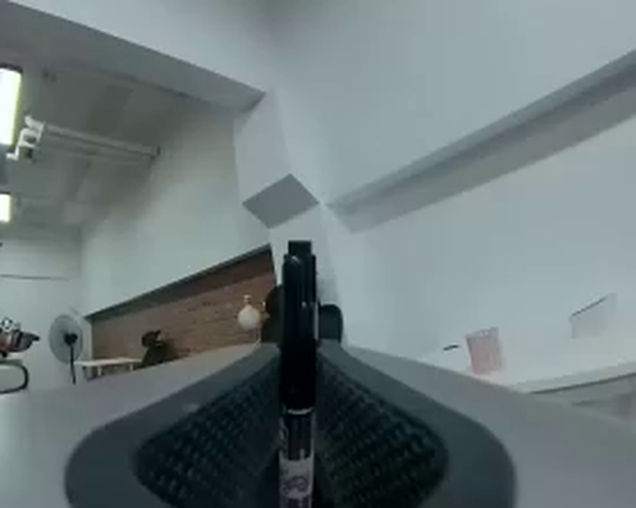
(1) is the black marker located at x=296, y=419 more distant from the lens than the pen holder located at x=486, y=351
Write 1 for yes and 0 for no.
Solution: 0
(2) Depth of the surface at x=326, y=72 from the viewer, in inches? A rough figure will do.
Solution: 64 inches
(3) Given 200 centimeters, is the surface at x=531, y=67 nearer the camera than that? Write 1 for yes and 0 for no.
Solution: 1
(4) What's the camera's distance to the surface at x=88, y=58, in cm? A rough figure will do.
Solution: 119 centimeters
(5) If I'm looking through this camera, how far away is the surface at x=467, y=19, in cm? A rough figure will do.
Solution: 110 centimeters
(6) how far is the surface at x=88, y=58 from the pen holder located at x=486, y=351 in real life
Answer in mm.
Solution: 1872 millimeters
